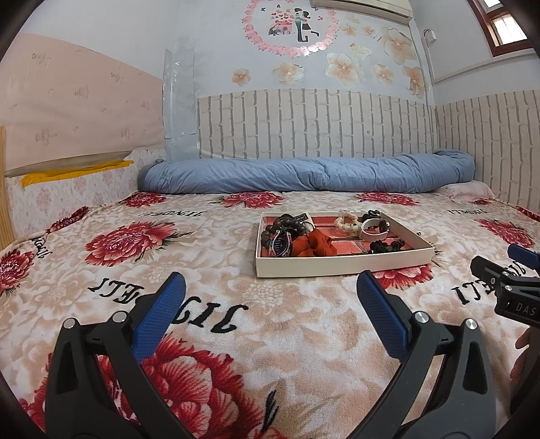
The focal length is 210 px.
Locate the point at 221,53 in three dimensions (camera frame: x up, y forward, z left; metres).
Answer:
(1.172, 1.155, 0.350)

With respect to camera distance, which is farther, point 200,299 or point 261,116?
point 261,116

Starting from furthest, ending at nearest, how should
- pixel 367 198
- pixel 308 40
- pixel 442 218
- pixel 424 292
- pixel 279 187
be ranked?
pixel 308 40 > pixel 279 187 > pixel 367 198 > pixel 442 218 > pixel 424 292

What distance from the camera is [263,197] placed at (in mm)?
848

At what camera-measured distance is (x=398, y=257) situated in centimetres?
29.8

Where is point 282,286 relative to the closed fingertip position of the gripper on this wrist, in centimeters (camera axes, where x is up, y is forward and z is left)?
(-6.9, 16.2, -1.8)

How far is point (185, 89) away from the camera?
1237mm

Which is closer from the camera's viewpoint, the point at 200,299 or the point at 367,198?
the point at 200,299

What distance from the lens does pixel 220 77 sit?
3.987 feet

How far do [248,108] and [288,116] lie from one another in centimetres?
27.1

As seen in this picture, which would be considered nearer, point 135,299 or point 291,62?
point 135,299

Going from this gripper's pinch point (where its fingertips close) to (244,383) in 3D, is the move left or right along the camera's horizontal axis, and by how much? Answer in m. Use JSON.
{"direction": "left", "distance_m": 0.022}

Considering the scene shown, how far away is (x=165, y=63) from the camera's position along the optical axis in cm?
109.8

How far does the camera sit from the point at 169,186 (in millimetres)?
1004

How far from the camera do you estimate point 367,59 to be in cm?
108.2

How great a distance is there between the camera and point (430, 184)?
856 mm

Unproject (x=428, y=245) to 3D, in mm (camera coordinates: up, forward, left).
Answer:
(-60, 318, -308)

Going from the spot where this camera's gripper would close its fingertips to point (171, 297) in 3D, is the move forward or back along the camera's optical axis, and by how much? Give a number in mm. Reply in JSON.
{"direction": "back", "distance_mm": 43}

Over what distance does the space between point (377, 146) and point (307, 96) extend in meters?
0.594

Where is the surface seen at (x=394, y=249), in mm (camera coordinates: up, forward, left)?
(-67, 355, -245)

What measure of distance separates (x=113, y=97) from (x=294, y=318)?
1207 mm

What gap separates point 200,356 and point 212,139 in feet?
4.606

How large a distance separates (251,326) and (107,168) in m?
1.002

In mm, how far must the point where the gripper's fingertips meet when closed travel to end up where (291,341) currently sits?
119

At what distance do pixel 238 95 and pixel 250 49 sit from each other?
1.256 ft

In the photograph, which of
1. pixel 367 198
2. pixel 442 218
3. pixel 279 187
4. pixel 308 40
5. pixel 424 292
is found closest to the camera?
pixel 424 292

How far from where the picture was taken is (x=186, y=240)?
1.467 ft
